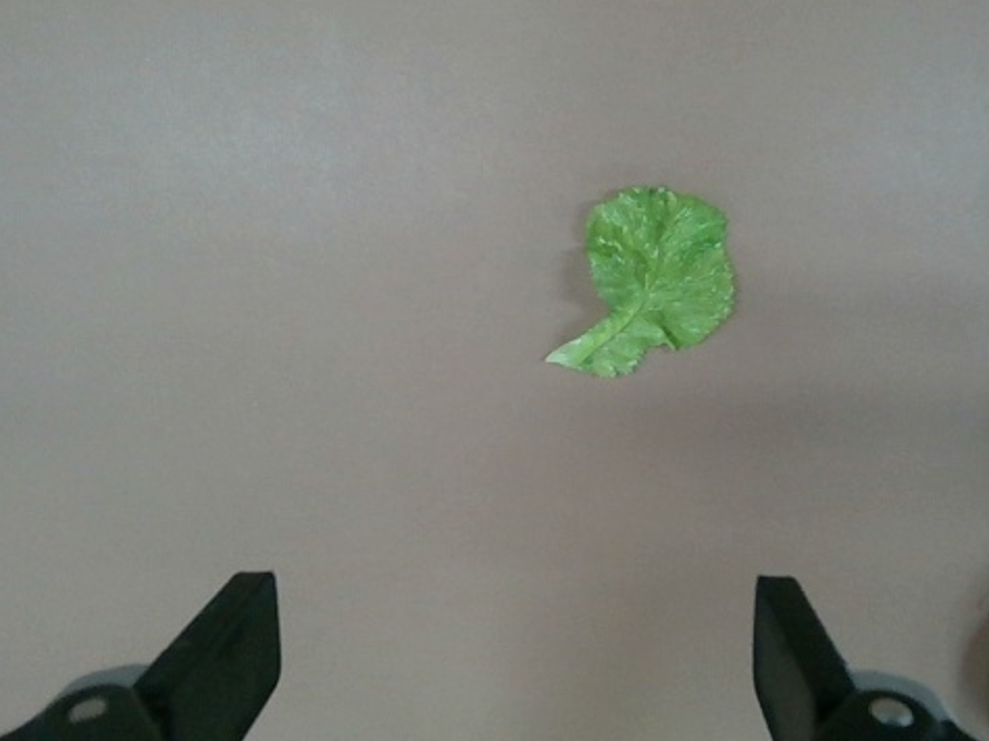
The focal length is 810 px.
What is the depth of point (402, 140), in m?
0.61
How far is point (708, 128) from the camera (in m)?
0.62
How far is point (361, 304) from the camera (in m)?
0.63
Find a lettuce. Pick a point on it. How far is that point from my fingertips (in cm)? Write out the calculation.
Where the fingertips would meet: at (516, 622), depth ≈ 16.4 cm
Lettuce: at (665, 277), depth ≈ 61.8 cm
Ahead = object depth − fingertip depth = 61.8 − 16.4 = 45.4 cm
Right of the fingertips ≈ 8.6 cm
Down from the fingertips ≈ -9.2 cm
Total distance = √(ahead² + right² + down²) = √(45.4² + 8.6² + (-9.2)²) = 47.1 cm
